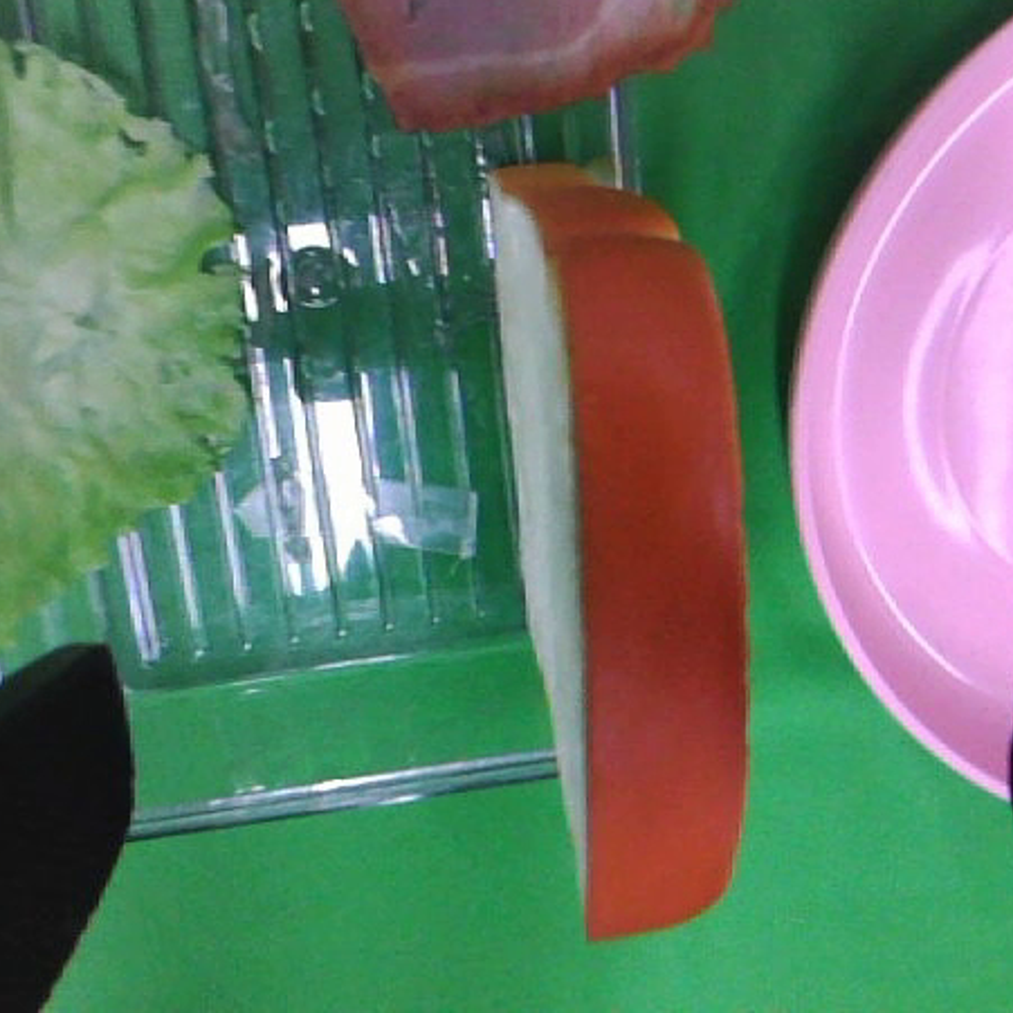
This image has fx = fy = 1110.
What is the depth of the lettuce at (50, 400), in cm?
22.6
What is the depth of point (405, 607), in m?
0.265
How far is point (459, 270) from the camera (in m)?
0.248
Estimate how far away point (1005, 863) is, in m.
0.299
